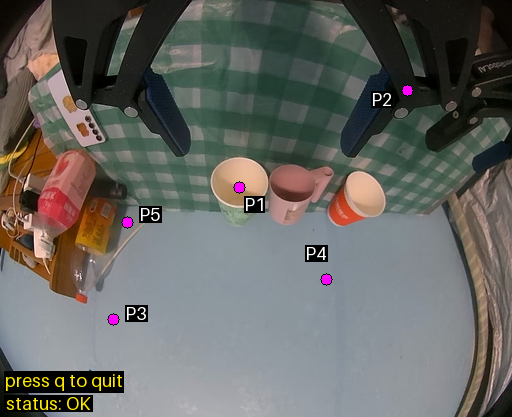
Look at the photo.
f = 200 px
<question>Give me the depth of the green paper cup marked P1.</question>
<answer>0.366 m.</answer>
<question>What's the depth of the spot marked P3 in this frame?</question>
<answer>0.312 m.</answer>
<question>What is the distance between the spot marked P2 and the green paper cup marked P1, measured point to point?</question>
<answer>0.330 m.</answer>
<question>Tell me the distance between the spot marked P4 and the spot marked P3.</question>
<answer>0.486 m.</answer>
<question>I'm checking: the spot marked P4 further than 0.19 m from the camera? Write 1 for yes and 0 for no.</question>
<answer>1</answer>
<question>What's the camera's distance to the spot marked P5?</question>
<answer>0.429 m.</answer>
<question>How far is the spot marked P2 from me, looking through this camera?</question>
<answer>0.048 m.</answer>
